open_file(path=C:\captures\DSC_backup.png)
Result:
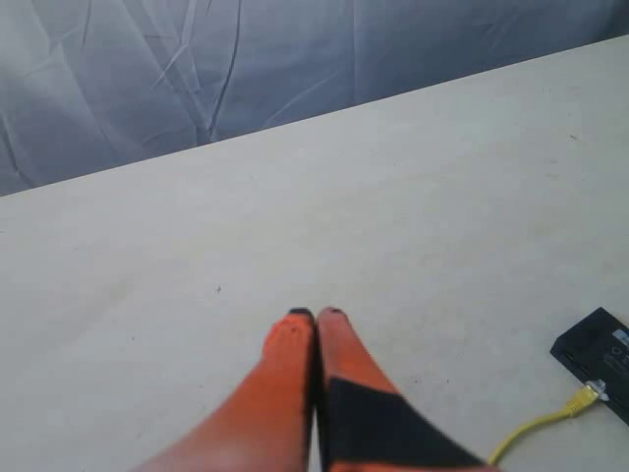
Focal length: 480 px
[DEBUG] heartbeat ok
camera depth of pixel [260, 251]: 49.7 cm
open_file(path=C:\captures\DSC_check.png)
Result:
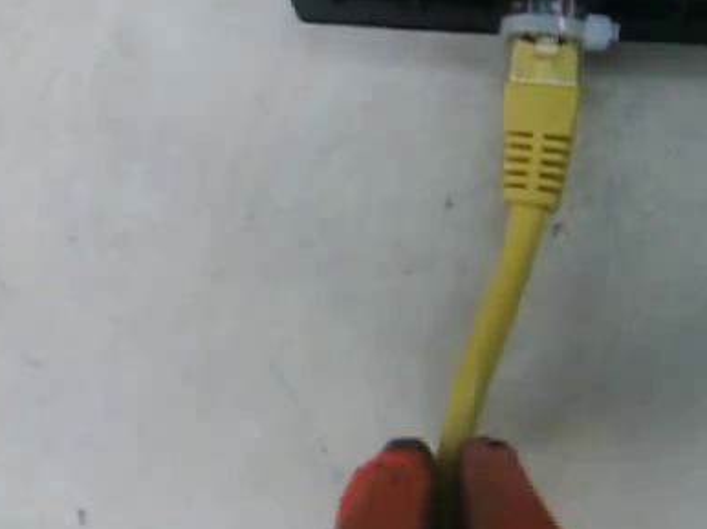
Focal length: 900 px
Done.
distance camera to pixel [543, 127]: 12.1 cm
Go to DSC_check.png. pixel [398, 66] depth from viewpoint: 15.0 cm
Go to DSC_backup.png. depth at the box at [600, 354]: 36.1 cm
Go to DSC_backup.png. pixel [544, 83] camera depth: 69.5 cm
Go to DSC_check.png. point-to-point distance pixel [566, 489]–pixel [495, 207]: 4.6 cm
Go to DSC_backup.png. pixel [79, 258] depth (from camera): 50.4 cm
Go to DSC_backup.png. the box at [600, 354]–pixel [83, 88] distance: 67.8 cm
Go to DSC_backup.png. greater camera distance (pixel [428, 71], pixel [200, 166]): pixel [428, 71]
